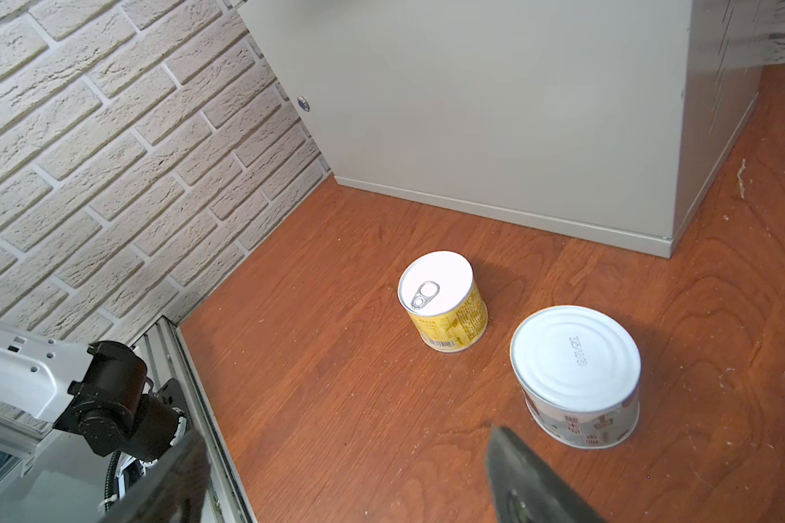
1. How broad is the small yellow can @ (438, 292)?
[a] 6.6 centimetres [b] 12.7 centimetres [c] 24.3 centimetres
[a] 6.6 centimetres
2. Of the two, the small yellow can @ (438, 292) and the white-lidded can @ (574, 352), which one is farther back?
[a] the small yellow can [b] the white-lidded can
[a] the small yellow can
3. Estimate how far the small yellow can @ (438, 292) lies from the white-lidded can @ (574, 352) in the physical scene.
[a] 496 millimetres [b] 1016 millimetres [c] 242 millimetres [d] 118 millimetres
[d] 118 millimetres
